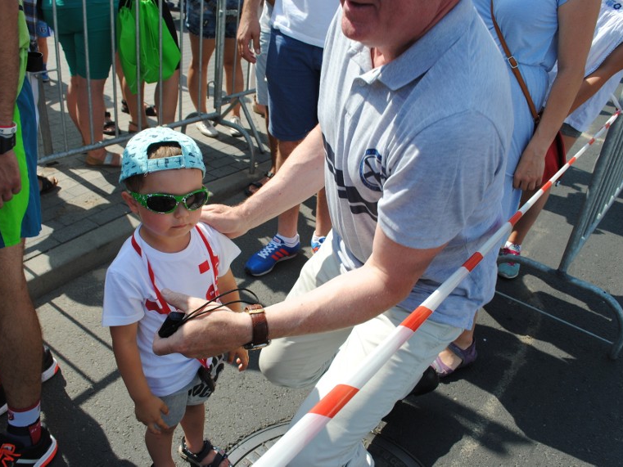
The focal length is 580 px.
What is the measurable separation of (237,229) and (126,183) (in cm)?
49

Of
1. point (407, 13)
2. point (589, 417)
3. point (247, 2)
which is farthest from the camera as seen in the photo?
point (247, 2)

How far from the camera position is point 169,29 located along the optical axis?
480 cm

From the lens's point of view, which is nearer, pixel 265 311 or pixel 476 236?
pixel 265 311

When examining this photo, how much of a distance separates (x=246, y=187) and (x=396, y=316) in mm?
3203

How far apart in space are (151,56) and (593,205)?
11.5ft

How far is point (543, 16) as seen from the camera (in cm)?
257

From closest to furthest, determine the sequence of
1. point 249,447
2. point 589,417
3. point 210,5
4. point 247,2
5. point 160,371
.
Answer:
1. point 160,371
2. point 249,447
3. point 589,417
4. point 247,2
5. point 210,5

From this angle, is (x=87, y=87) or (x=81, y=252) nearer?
(x=81, y=252)

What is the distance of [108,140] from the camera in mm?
4600

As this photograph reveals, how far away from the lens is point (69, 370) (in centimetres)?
292

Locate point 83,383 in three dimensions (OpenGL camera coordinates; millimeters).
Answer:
(-1132, -747, -2848)

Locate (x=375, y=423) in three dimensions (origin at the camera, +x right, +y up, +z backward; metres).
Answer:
(0.22, -0.66, -2.01)

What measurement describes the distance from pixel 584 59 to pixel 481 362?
1.75 metres

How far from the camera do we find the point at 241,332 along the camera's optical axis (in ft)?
5.47

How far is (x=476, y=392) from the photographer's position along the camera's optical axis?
3.19m

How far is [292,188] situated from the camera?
240cm

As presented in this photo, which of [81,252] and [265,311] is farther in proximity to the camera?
[81,252]

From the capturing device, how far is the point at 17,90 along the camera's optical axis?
219 centimetres

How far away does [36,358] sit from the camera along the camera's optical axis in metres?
2.37

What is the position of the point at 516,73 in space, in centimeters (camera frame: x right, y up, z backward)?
(92, 72, -263)

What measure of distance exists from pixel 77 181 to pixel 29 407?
8.34ft

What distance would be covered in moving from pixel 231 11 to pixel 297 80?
2113 mm
